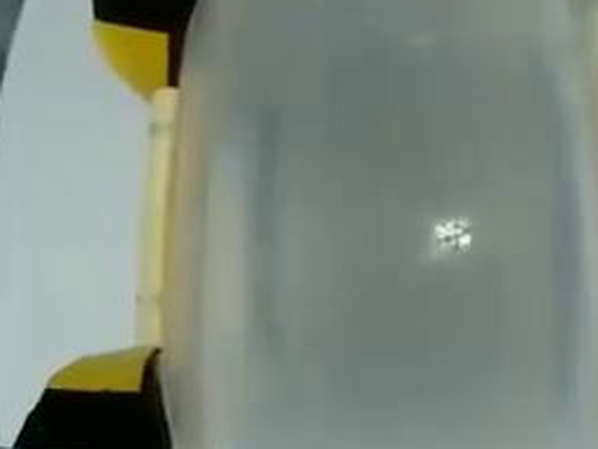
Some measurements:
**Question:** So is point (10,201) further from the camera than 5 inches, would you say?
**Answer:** Yes.

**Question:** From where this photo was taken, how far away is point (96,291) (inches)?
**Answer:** 8.0

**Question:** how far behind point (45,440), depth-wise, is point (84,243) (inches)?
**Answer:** 5.2

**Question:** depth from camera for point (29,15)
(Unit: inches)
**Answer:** 9.6

